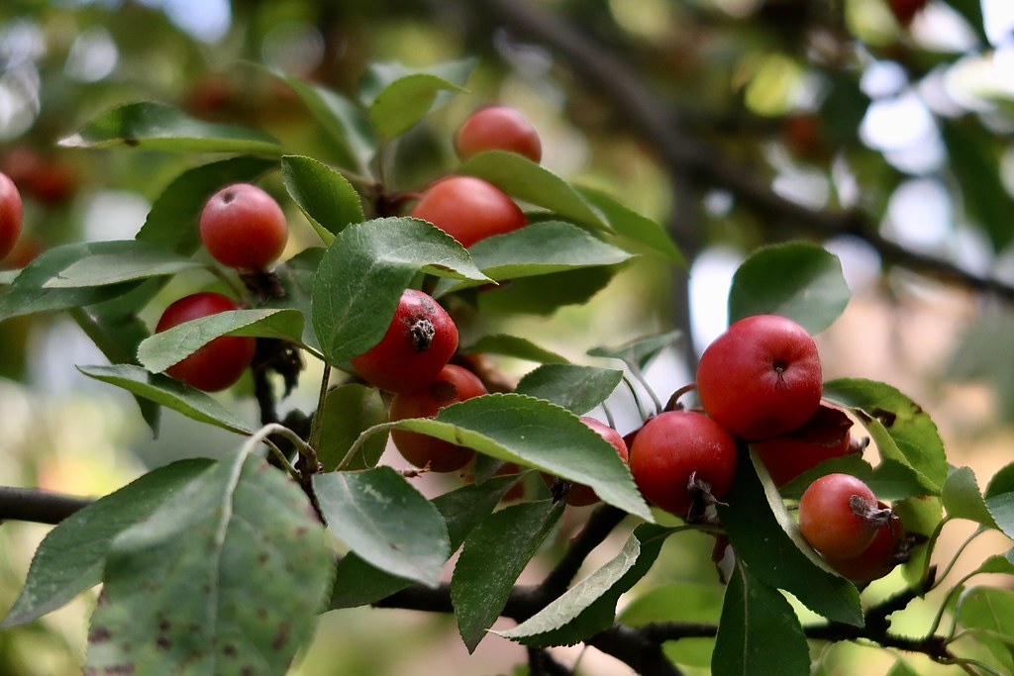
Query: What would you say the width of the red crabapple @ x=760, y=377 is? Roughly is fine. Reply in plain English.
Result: Edge to edge, the red crabapple @ x=760, y=377 spans 1 inch.
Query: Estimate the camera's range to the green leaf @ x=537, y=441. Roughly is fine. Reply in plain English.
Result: The estimated depth of the green leaf @ x=537, y=441 from the camera is 11 inches.
